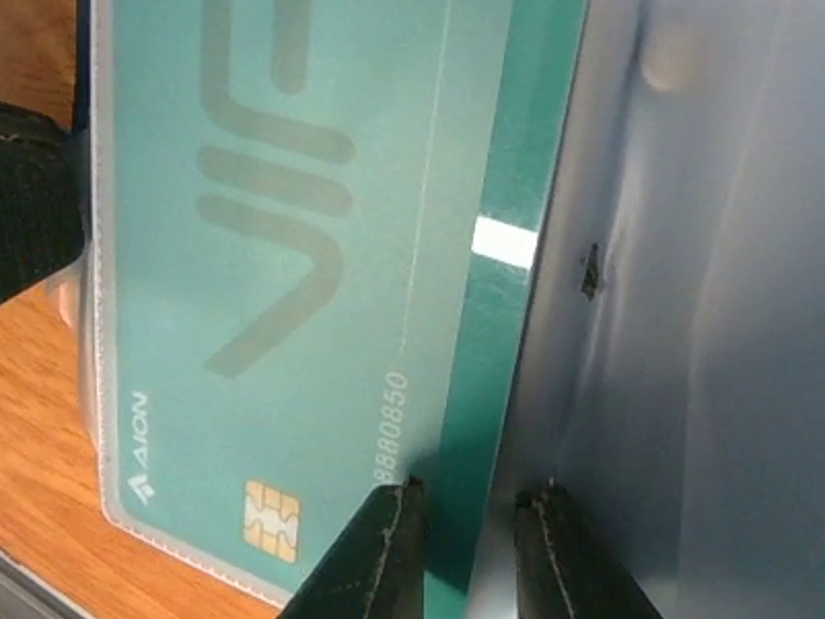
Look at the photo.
the teal credit card at <336, 93> lateral side vs the fingertips	left
gripper-frame vertical shift to the teal credit card at <336, 93>	up 0.05 m
forward reach from the jaw tips to the teal credit card at <336, 93>	0.01 m
